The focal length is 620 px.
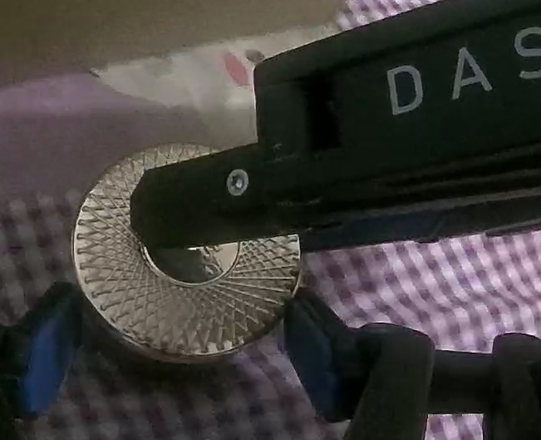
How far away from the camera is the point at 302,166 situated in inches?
3.54

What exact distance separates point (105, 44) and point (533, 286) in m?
0.181

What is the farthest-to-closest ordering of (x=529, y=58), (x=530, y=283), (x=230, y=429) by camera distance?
(x=530, y=283), (x=230, y=429), (x=529, y=58)

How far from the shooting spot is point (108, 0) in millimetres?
181

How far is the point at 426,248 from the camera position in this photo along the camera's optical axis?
219 millimetres

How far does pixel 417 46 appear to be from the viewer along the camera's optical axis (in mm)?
74

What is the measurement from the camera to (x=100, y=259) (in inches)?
5.39

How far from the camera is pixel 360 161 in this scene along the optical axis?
0.083m

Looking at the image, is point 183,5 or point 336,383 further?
point 183,5

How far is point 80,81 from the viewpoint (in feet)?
0.683

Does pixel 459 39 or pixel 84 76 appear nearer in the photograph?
pixel 459 39

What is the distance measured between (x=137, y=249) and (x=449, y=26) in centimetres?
9.2

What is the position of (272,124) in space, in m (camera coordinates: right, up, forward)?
(0.000, 0.014, 0.093)

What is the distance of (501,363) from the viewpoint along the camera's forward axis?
3.73 inches

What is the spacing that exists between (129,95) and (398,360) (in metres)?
0.149

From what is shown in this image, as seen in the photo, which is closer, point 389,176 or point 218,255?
point 389,176

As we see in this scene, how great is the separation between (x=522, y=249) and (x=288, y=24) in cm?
12.8

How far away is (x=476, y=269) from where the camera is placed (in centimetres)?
22.0

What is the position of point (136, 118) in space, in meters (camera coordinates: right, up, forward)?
(-0.046, 0.035, 0.209)

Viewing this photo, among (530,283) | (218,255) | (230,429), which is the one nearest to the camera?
(218,255)

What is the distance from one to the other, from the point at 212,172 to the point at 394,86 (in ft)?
0.158

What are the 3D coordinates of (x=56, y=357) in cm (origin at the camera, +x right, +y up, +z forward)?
(-4.2, -2.9, 12.0)

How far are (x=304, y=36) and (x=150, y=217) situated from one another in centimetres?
14.0
